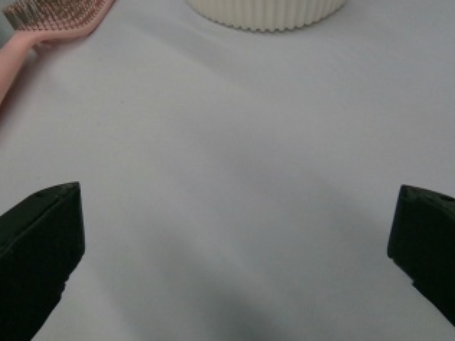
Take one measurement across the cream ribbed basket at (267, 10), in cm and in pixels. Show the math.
Physical span ≈ 10.5 cm
Edges: (199, 13), (331, 13)
Span in the image = 331 − 199 = 132 px
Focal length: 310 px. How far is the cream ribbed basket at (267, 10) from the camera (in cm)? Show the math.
Depth = focal length × physical span ÷ span in the image = 310 × 10.5 ÷ 132 = 24.7 cm
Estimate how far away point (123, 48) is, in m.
0.255
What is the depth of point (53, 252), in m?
0.076
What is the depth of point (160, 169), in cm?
18.1
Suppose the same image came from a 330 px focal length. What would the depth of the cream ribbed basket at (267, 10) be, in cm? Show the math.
Depth = focal length × physical span ÷ span in the image = 330 × 10.5 ÷ 132 = 26.2 cm
